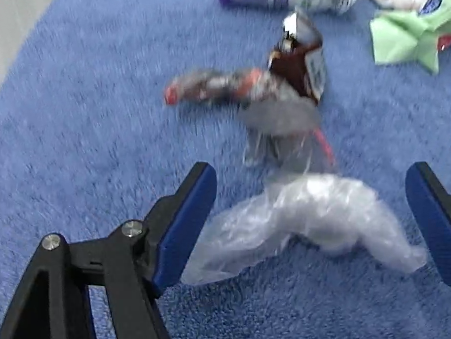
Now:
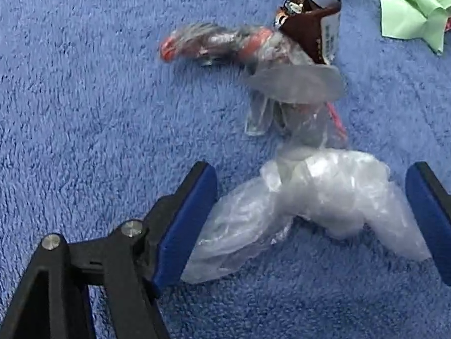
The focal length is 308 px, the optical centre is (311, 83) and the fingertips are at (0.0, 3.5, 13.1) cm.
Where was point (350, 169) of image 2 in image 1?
[344, 187]
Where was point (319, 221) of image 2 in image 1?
[314, 237]
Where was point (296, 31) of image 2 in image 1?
[283, 69]
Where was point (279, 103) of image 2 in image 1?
[271, 136]
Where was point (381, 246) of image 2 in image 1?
[373, 261]
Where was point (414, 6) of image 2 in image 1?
[405, 30]
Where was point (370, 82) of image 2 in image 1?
[363, 108]
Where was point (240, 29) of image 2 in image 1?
[234, 72]
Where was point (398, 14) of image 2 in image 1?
[389, 40]
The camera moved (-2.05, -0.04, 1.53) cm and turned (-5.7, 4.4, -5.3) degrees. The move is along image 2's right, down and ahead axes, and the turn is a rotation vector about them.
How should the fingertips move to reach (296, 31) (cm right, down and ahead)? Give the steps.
Same point in image 1: (283, 69)
Lens distortion: small
Corrected for the turn = (283, 69) rotated by (5.7, -4.4, 5.3) degrees = (261, 34)
Disparity in x = 261 - 296 = -35 px
Pixels from centre = 261 - 311 = -50 px
Depth = (focal length * move right - pixels from centre * move ahead) / disparity = (308 * (-2.05) - (-50) * 1.53) / (-35) = (-631.4 - (-76.5)) / (-35) = -554.9 / (-35) = 15.9 cm
Right of the camera = (x - centre x) * depth / focal length = (296 - 311) * 15.9 / 308 = -0.8 cm
Down from the camera = (y - centre y) * depth / focal length = (31 - 83) * 15.9 / 308 = -2.7 cm
From the fingertips = (right, down, depth) - fingertips = (-0.8, -2.7, 15.9) - (0.0, 3.5, 13.1) = (-0.8, -6.2, 2.8) cm
Between the fingers? no
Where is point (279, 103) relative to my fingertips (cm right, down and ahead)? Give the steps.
Same point in image 1: (271, 136)
Lens distortion: small
Corrected for the turn = (271, 136) rotated by (5.7, -4.4, 5.3) degrees = (244, 100)
Disparity in x = 244 - 279 = -35 px
Pixels from centre = 244 - 311 = -67 px
Depth = (focal length * move right - pixels from centre * move ahead) / disparity = (308 * (-2.05) - (-67) * 1.53) / (-35) = (-631.4 - (-102.51)) / (-35) = -528.89 / (-35) = 15.1 cm
Right of the camera = (x - centre x) * depth / focal length = (279 - 311) * 15.1 / 308 = -1.6 cm
Down from the camera = (y - centre y) * depth / focal length = (103 - 83) * 15.1 / 308 = 1.0 cm
From the fingertips = (right, down, depth) - fingertips = (-1.6, 1.0, 15.1) - (0.0, 3.5, 13.1) = (-1.6, -2.5, 2.0) cm
Between the fingers? no
